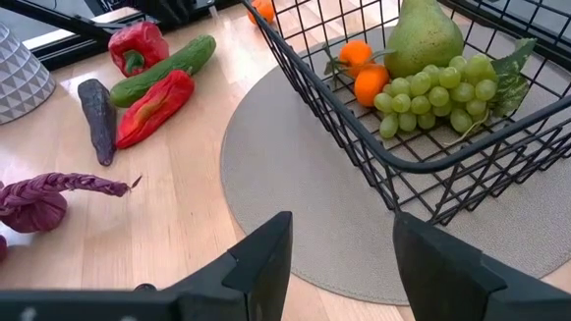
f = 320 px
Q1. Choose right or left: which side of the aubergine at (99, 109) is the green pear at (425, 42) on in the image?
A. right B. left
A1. A

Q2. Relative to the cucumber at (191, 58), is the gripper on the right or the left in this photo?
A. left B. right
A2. B

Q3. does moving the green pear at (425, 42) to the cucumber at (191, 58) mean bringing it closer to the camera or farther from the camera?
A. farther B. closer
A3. A

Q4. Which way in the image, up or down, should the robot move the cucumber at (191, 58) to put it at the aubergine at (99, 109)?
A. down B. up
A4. A

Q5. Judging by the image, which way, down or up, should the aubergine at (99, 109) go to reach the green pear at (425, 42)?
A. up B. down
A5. A

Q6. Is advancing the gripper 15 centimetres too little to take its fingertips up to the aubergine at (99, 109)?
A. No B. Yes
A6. B

